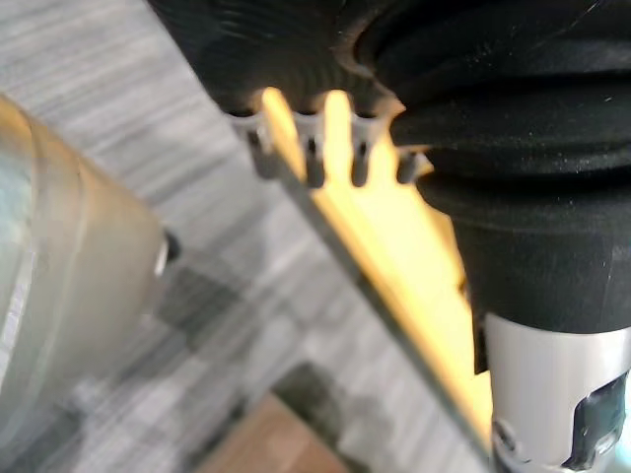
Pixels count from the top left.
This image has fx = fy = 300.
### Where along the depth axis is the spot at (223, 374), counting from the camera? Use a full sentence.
The range from the camera to the spot at (223, 374) is 52.4 cm.

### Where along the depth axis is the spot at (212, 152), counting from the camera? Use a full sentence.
The range from the camera to the spot at (212, 152) is 53.6 cm.

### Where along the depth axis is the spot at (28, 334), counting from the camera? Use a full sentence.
The range from the camera to the spot at (28, 334) is 11.2 cm.

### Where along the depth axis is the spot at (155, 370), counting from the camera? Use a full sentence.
The range from the camera to the spot at (155, 370) is 47.3 cm.

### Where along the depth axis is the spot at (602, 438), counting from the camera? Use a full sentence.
The range from the camera to the spot at (602, 438) is 6.7 cm.

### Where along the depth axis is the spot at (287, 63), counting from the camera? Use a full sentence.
The range from the camera to the spot at (287, 63) is 7.0 cm.

